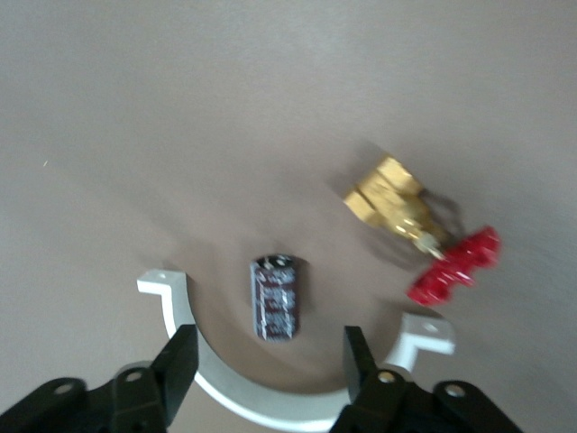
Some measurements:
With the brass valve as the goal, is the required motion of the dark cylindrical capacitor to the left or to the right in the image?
Right.

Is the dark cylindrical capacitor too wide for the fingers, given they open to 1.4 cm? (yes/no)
Yes.

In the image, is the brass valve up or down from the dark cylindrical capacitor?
Up.

